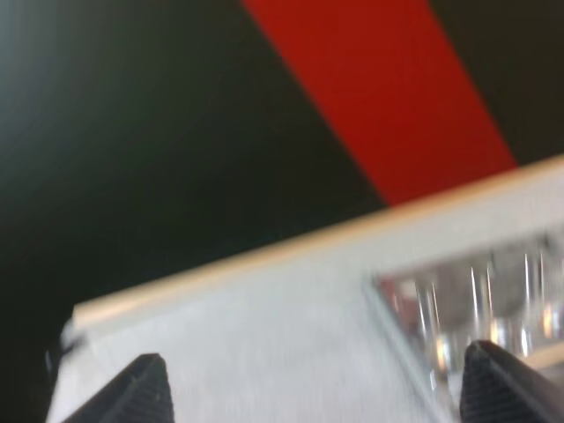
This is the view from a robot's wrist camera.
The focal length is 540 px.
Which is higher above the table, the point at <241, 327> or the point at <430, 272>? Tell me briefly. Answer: The one that's higher is the point at <430, 272>.
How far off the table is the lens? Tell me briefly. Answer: The lens's height over the table is 0.396 m.
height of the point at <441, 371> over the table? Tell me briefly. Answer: The point at <441, 371> is 0.052 m above the table.
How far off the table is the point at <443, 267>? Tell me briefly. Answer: The point at <443, 267> is 0.055 m above the table.
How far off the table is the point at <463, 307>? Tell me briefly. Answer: Relative to the table, the height of the point at <463, 307> is 0.054 m.
